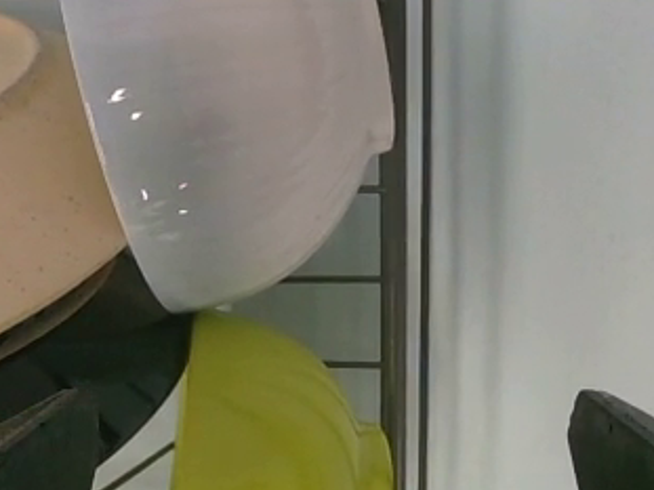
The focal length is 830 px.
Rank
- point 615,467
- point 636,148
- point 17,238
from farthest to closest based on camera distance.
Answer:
1. point 636,148
2. point 17,238
3. point 615,467

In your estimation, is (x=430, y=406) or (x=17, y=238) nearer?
(x=17, y=238)

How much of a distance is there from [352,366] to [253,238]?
4.30 inches

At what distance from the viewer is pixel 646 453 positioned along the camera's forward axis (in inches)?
4.41

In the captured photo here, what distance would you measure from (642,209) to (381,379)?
0.107 meters

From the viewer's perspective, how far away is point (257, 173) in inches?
7.37

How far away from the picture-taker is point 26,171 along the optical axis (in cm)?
18.1

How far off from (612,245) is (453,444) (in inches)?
3.56

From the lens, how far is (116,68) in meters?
0.170

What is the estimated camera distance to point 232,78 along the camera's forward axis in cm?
17.9

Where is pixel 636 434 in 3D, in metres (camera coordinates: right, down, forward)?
(0.045, 0.027, 0.117)

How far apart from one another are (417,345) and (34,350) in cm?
15.4

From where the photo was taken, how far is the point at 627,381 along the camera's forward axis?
0.932ft

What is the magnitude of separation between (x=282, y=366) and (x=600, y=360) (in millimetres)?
127

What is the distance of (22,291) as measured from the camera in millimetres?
164

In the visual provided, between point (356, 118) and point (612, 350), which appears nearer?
point (356, 118)

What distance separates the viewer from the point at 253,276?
0.200 m

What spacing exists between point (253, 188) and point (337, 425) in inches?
2.78

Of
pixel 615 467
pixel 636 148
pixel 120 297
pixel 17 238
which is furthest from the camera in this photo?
pixel 636 148

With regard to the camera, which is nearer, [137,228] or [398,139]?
[137,228]

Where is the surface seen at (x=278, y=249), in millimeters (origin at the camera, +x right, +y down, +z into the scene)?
(-12, 1, 199)

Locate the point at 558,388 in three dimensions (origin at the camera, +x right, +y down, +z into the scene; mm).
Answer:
(82, 50, 289)

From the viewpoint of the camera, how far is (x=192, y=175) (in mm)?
179
